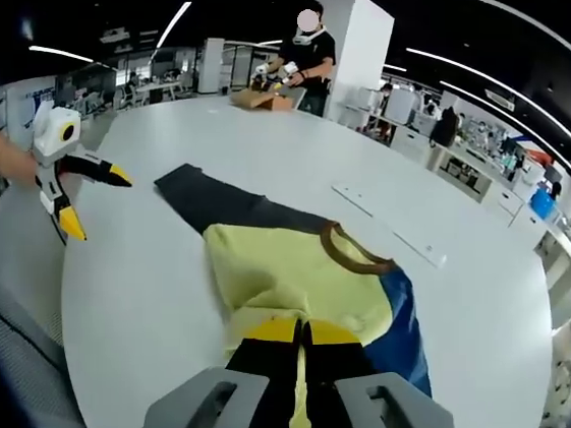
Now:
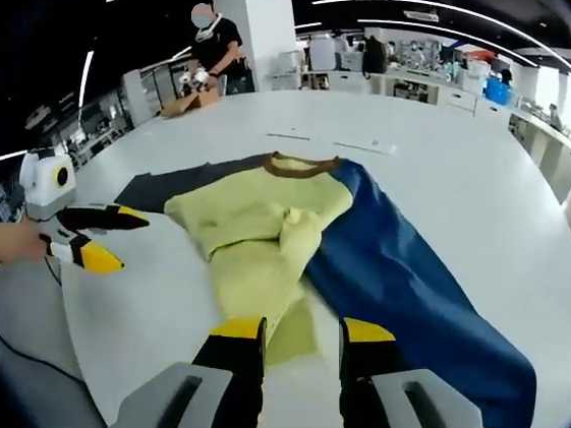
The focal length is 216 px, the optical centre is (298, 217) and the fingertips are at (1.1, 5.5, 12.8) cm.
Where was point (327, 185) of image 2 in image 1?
[373, 291]
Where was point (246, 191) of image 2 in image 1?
[295, 259]
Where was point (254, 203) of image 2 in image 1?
[298, 279]
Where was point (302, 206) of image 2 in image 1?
[344, 307]
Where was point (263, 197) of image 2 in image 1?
[308, 275]
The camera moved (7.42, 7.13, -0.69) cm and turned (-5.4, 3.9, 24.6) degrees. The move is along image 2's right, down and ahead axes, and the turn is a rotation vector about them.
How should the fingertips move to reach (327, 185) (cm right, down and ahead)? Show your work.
Match in image 1: (373, 291)
Lens distortion: too large to triangulate
Depth by eye ≈ 28.0 cm
Right of the camera = (x - centre x) * depth / focal length = (327 - 298) * 28.0 / 216 = 3.8 cm
Down from the camera = (y - centre y) * depth / focal length = (185 - 217) * 28.0 / 216 = -4.1 cm
Offset = (right, down, depth) - fingertips = (3.8, -4.1, 28.0) - (1.1, 5.5, 12.8) = (2.7, -9.6, 15.2) cm
Between the fingers? no
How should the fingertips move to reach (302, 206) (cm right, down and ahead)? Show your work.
Match in image 1: (344, 307)
Lens distortion: too large to triangulate
Depth by eye ≈ 24.7 cm
Right of the camera = (x - centre x) * depth / focal length = (302 - 298) * 24.7 / 216 = 0.5 cm
Down from the camera = (y - centre y) * depth / focal length = (206 - 217) * 24.7 / 216 = -1.3 cm
Offset = (right, down, depth) - fingertips = (0.5, -1.3, 24.7) - (1.1, 5.5, 12.8) = (-0.6, -6.8, 11.9) cm
Between the fingers? no
